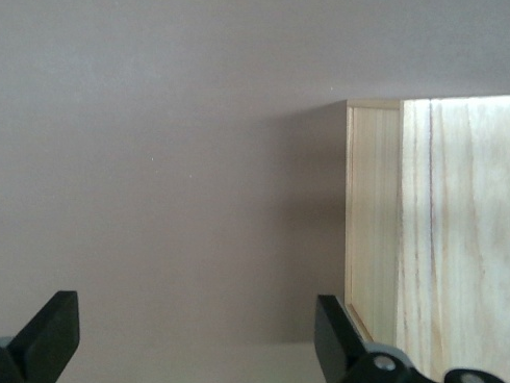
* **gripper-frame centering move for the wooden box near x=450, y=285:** right: 26.3 cm / down: 9.6 cm
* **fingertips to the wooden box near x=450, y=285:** 39.3 cm
